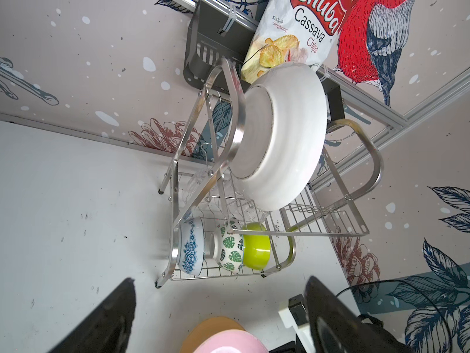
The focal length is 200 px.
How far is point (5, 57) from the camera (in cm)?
42.4
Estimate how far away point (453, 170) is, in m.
0.593
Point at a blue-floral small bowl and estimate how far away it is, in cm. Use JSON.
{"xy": [191, 251], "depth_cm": 38.7}
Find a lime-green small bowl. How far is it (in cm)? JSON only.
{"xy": [256, 243], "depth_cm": 47.3}
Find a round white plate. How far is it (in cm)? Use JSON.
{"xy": [274, 163], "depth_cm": 23.3}
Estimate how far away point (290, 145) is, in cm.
22.0
